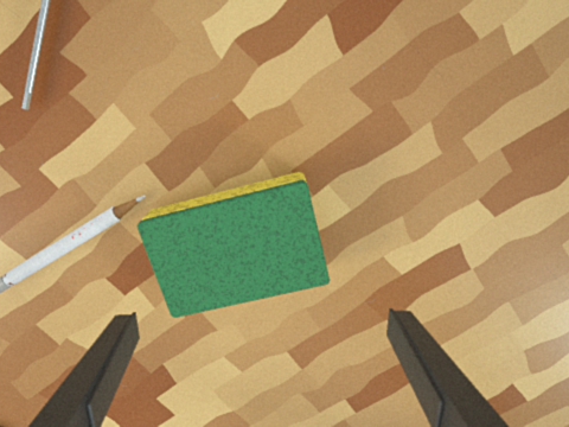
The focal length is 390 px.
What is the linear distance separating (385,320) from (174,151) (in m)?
0.18

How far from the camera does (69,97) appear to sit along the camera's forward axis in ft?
0.72

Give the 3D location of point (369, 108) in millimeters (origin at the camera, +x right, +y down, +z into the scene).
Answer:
(48, -60, 230)

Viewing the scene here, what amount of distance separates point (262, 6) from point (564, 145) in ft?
0.62

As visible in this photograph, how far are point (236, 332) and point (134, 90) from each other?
0.17 m

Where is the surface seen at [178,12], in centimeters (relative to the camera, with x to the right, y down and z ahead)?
(-5.8, -10.8, 20.9)

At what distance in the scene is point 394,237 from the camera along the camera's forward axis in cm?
25.6

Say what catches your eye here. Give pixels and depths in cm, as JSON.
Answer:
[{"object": "sponge", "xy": [235, 246], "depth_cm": 22.5}, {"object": "pen", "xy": [63, 246], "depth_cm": 23.9}]

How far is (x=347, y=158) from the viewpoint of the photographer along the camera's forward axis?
0.784 feet

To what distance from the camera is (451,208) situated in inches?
9.90

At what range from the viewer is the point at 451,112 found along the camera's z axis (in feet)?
0.77

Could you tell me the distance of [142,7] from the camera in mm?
208

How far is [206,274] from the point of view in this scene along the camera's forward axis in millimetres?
230

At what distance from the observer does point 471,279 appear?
0.27 metres

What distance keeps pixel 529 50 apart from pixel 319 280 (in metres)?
0.17
